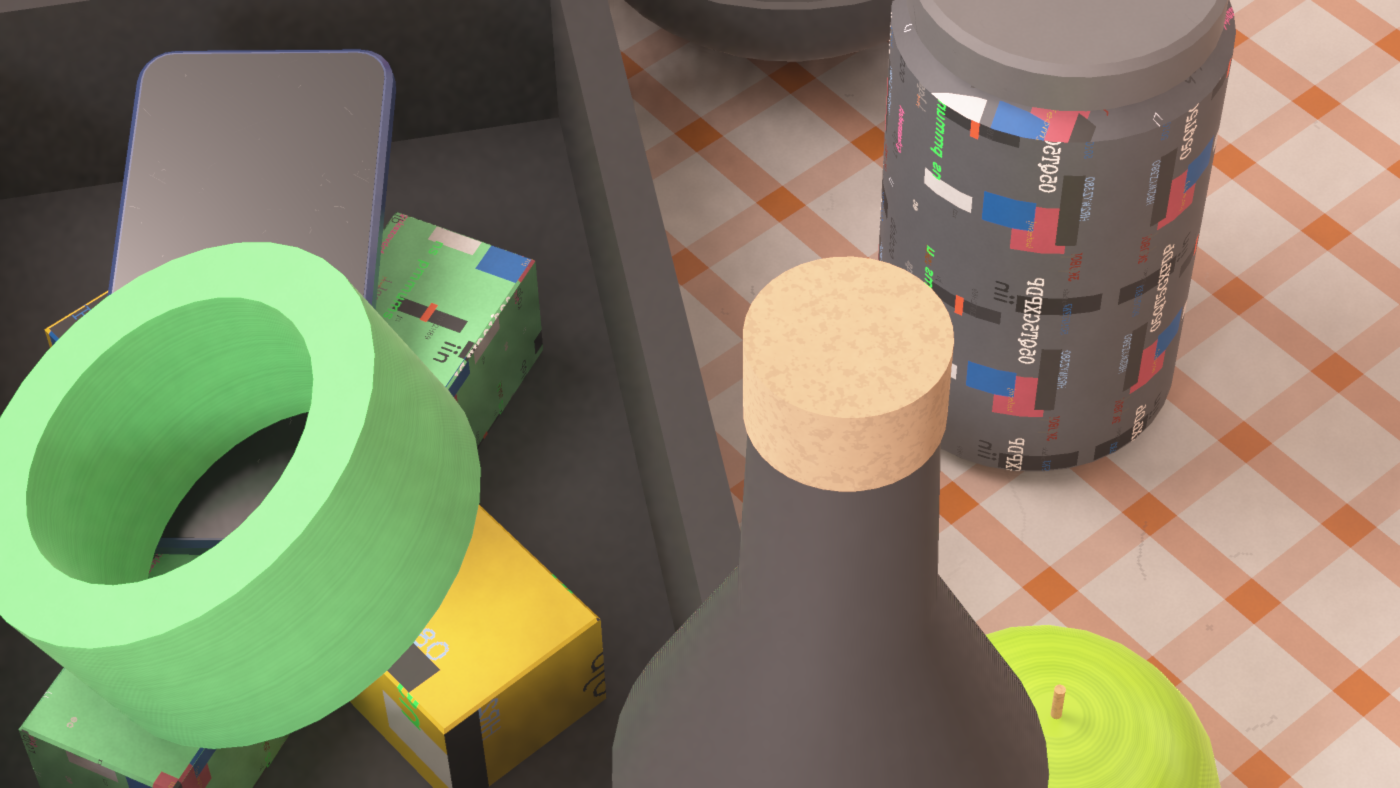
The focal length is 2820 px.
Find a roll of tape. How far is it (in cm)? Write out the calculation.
Pixel: (295, 560)
Edge pixels: (62, 665), (395, 332)
Size in pixels = sqrt((395 - 62)**2 + (665 - 332)**2) = 471 px
Physical size ~ 10.4 cm
Distance from the camera = focal length * physical size / size in pixels = 2820 * 10.4 / 471 = 62.3 cm
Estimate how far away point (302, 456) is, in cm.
60.9
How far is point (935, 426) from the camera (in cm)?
40.4
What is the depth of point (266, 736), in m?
0.632
